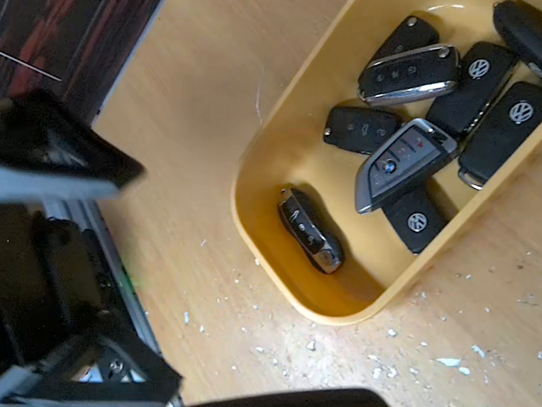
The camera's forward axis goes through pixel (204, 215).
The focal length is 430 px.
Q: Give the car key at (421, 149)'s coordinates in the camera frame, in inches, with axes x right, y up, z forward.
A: (5.7, 1.6, 11.9)
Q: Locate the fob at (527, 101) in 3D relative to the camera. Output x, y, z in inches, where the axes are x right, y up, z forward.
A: (7.8, 2.6, 10.7)
